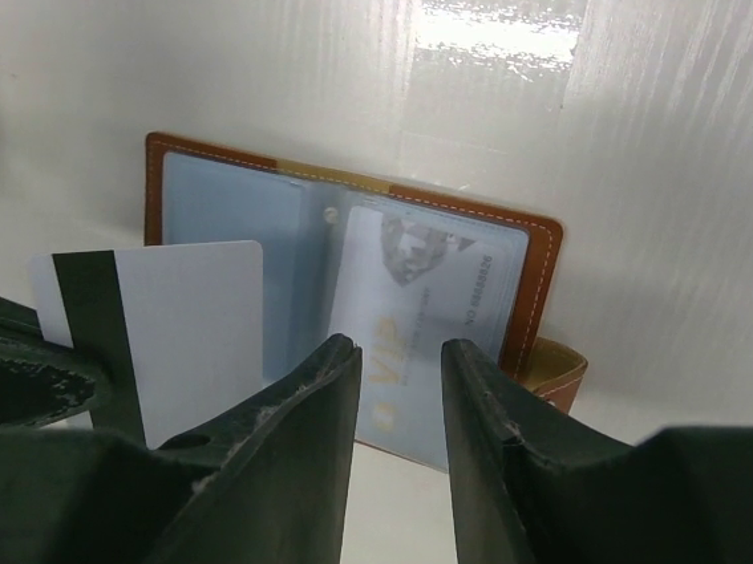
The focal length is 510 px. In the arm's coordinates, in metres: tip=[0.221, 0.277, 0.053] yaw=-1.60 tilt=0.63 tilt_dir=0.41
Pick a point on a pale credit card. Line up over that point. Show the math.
Pale credit card: at (421, 285)
Spot straight below the gripper: (437, 305)
Gap right in the picture ≈ -0.005 m
Gap up in the picture ≈ 0.006 m
Picture right, in the arm's axes = (cos(yaw), sin(yaw)) = (cos(-1.60), sin(-1.60)) = (-0.029, -1.000)
Picture up, in the arm's axes = (-sin(yaw), cos(yaw)) = (1.000, -0.029)
Move = gap right * picture right + gap up * picture up = -0.005 * (-0.029, -1.000) + 0.006 * (1.000, -0.029) = (0.006, 0.005) m
New position = tip + move = (0.221, 0.277) + (0.006, 0.005) = (0.227, 0.282) m
Distance to move = sqrt(0.006^2 + 0.005^2) = 0.008 m
Lined up already (within 0.02 m)? 0.008 < 0.02, so yes
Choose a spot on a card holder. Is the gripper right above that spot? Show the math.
Card holder: at (401, 268)
Spot straight below the gripper: (437, 305)
Gap right in the picture ≈ -0.012 m
Gap up in the picture ≈ 0.012 m
Picture right, in the arm's axes = (cos(yaw), sin(yaw)) = (cos(-1.60), sin(-1.60)) = (-0.029, -1.000)
Picture up, in the arm's axes = (-sin(yaw), cos(yaw)) = (1.000, -0.029)
Move = gap right * picture right + gap up * picture up = -0.012 * (-0.029, -1.000) + 0.012 * (1.000, -0.029) = (0.012, 0.012) m
New position = tip + move = (0.221, 0.277) + (0.012, 0.012) = (0.233, 0.289) m
Distance to move = sqrt(0.012^2 + 0.012^2) = 0.017 m
Lined up (within 0.02 m)? 0.017 < 0.02, so yes
